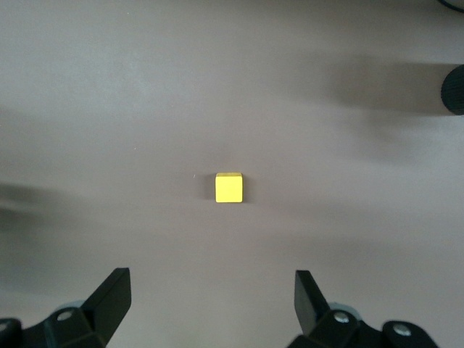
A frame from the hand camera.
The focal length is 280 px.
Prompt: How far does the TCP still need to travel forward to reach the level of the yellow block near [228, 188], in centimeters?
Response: 36.1 centimeters

